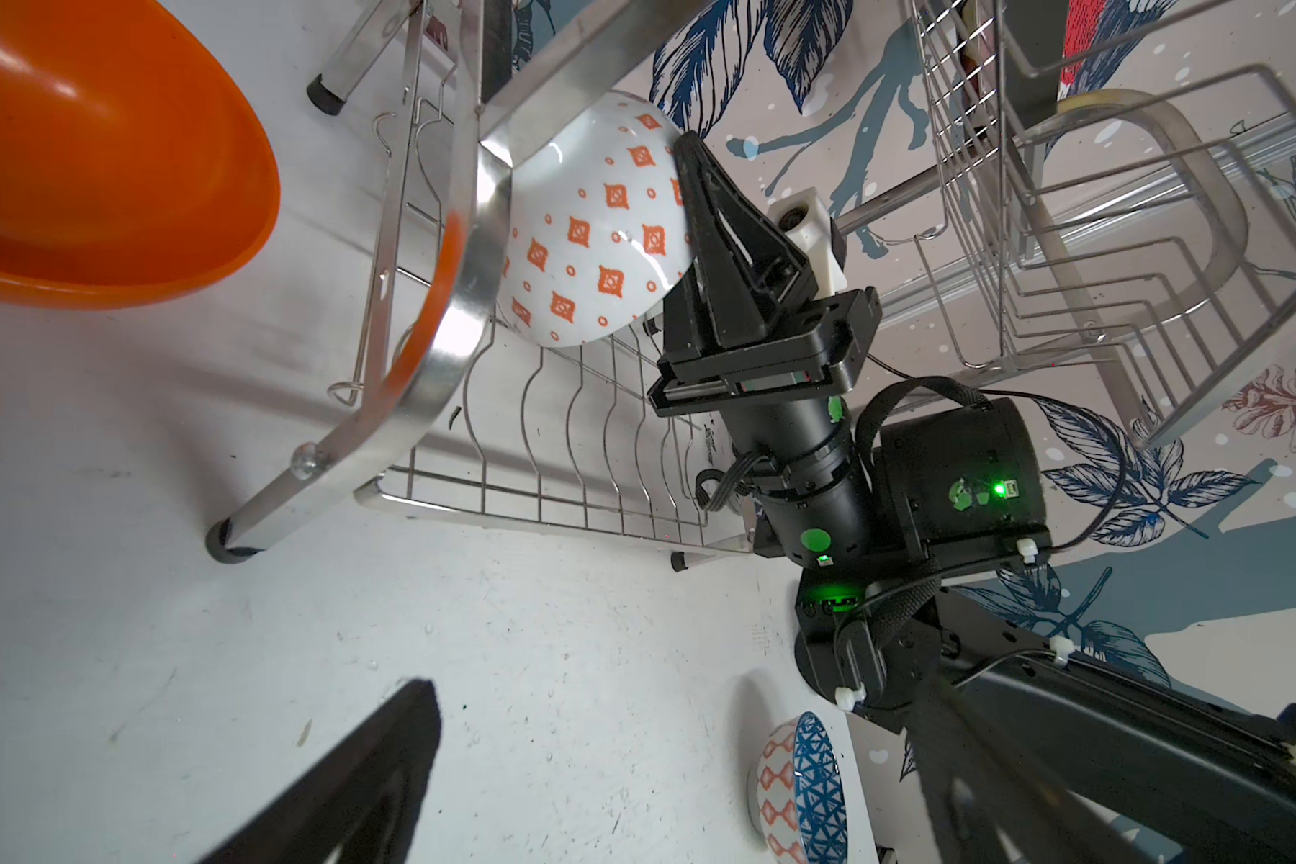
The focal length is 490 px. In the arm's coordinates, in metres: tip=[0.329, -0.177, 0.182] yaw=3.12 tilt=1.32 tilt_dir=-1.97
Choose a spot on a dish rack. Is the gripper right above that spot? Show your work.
Dish rack: pixel (567, 484)
Going straight down, the gripper lands at: (261, 760)
Error right in the picture: about 0.119 m
Error up in the picture: about 0.160 m
Picture right, in the arm's axes = (cos(yaw), sin(yaw)) = (cos(3.12), sin(3.12)) = (-1.000, 0.022)
Picture up, in the arm's axes = (-sin(yaw), cos(yaw)) = (-0.022, -1.000)
Move = error right * picture right + error up * picture up = 0.119 * (-1.000, 0.022) + 0.160 * (-0.022, -1.000) = (-0.123, -0.157) m
Target = tip + move = (0.329, -0.177) + (-0.123, -0.157) = (0.206, -0.334) m
Distance to move = sqrt((-0.123)^2 + (-0.157)^2) = 0.199 m
Lined up (within 0.02 m)? 0.199 >= 0.02, so no
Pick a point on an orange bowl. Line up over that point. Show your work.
Orange bowl: pixel (129, 175)
Going straight down, the gripper lands at: (261, 760)
Error right in the picture: about -0.121 m
Error up in the picture: about 0.148 m
Picture right, in the arm's axes = (cos(yaw), sin(yaw)) = (cos(3.12), sin(3.12)) = (-1.000, 0.022)
Picture up, in the arm's axes = (-sin(yaw), cos(yaw)) = (-0.022, -1.000)
Move = error right * picture right + error up * picture up = -0.121 * (-1.000, 0.022) + 0.148 * (-0.022, -1.000) = (0.118, -0.151) m
Target = tip + move = (0.329, -0.177) + (0.118, -0.151) = (0.447, -0.328) m
Distance to move = sqrt(0.118^2 + (-0.151)^2) = 0.192 m
Lined up before moving (within 0.02 m)? 0.192 >= 0.02, so no
